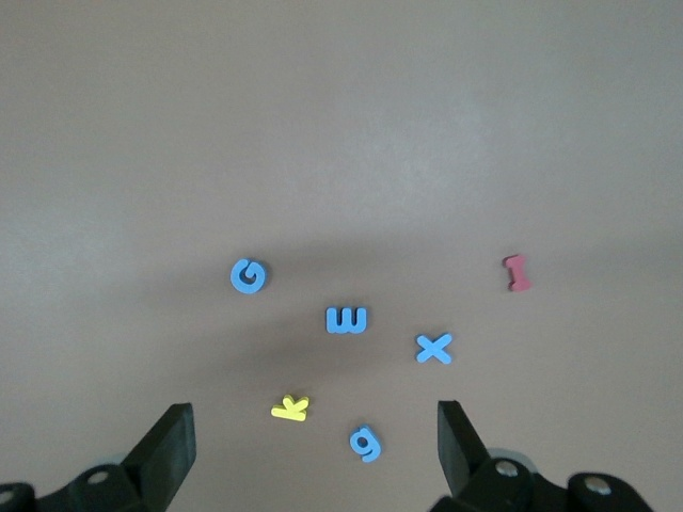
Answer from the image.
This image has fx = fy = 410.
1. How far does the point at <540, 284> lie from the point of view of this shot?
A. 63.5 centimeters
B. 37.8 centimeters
B
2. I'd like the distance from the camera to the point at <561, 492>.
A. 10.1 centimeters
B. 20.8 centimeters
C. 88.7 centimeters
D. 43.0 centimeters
A
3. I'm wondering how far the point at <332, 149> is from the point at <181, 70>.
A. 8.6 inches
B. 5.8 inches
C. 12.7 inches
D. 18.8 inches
B
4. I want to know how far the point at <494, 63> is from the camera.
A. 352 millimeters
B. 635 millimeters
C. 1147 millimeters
A
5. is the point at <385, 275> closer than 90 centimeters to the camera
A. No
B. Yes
B
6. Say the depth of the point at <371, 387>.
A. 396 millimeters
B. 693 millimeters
A
